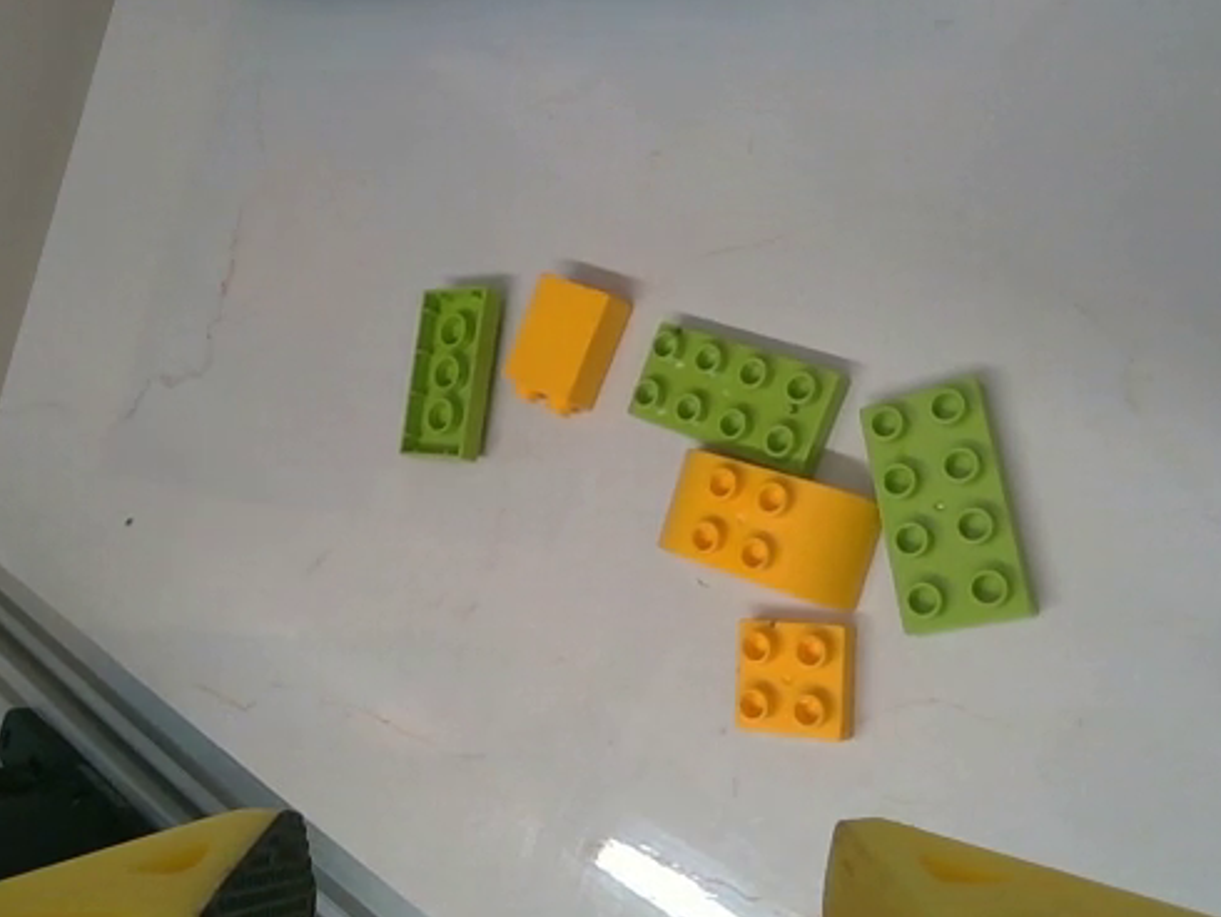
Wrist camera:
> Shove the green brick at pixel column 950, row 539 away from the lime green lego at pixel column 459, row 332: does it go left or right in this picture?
right
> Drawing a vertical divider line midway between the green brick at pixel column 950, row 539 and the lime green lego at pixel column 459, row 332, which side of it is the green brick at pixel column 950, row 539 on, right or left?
right
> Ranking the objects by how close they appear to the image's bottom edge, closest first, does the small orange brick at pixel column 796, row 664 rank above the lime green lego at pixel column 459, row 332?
yes
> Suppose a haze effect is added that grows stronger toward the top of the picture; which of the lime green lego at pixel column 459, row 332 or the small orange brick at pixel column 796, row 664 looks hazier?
the lime green lego
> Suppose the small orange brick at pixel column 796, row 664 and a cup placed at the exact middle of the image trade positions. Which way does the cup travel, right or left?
right
